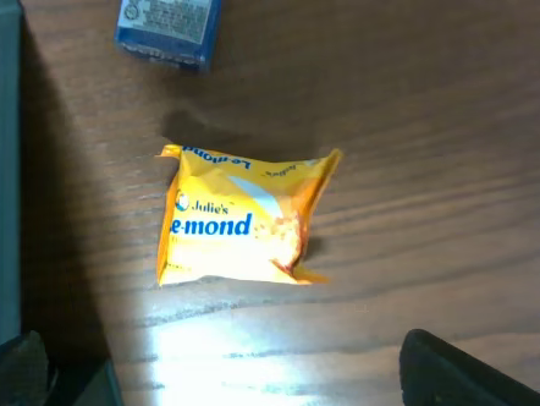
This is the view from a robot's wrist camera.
the on-screen vertical direction for getting the blue box located at 165,29 to the yellow packet is down
To line up with the gripper, the blue box located at 165,29 must be moved to the right in this image.
